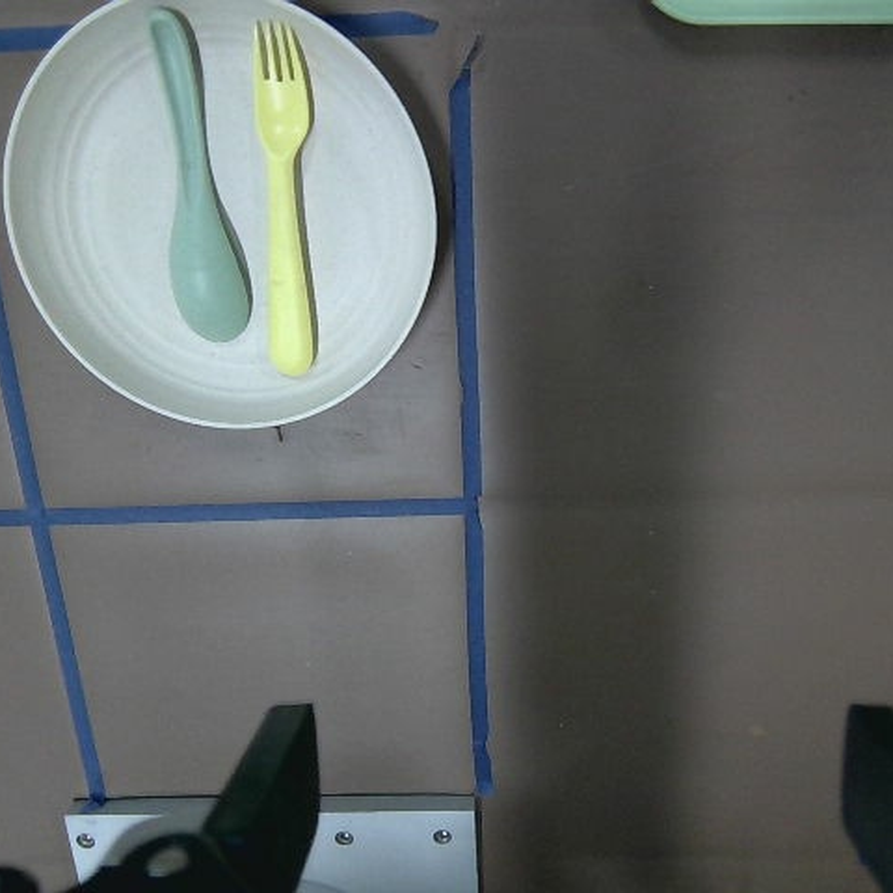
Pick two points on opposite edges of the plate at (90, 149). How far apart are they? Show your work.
Real size ≈ 20.4 cm
Edges: (6, 213), (434, 213)
Apparent size = 434 − 6 = 428 px
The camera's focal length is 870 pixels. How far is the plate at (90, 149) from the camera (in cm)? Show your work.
Distance from the camera = focal length × real size ÷ apparent size = 870 × 20.4 ÷ 428 = 41.5 cm
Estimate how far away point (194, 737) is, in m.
0.527
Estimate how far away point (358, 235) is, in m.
0.431
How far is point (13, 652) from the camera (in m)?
0.510
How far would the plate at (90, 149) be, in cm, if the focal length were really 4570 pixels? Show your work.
Distance from the camera = focal length × real size ÷ apparent size = 4570 × 20.4 ÷ 428 = 217.8 cm
